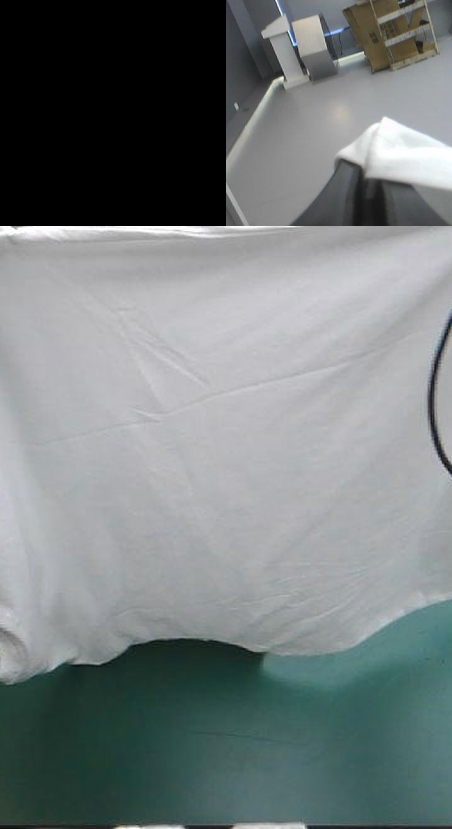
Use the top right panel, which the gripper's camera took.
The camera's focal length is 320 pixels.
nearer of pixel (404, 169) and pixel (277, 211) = Pixel (404, 169)
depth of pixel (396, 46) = 13.5 ft
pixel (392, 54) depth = 13.6 ft
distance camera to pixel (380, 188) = 0.3 ft
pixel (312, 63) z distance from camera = 15.4 ft
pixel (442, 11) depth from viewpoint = 14.7 ft
